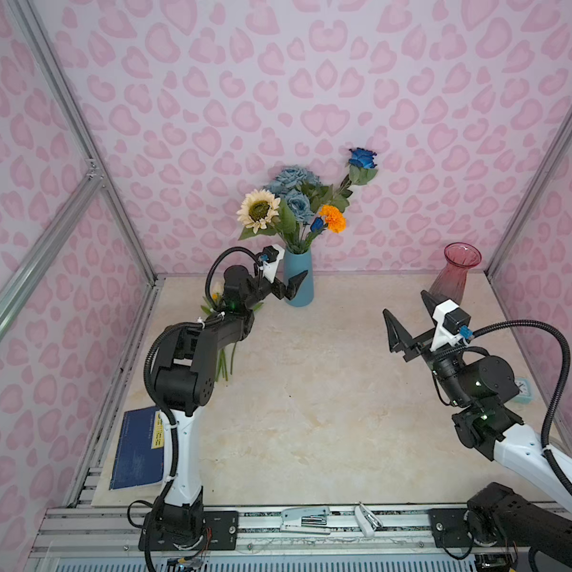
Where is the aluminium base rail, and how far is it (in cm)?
(377, 539), 73.9 cm
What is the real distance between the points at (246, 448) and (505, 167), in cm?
100.8
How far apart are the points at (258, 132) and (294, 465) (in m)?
0.823
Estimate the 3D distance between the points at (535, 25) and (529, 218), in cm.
49.6
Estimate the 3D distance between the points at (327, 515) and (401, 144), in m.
0.913
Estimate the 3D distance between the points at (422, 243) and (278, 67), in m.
0.668
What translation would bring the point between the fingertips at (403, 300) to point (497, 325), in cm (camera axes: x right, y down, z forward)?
9.7, 3.8, -14.8
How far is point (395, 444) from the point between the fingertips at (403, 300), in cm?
40.1
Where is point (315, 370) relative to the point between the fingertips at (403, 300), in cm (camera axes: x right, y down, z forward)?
-15.6, 19.1, 32.1
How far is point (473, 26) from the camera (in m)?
0.750
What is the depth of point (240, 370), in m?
0.987
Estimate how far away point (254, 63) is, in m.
0.792
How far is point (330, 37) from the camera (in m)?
0.760
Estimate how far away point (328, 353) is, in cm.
103.8
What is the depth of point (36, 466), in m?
0.752
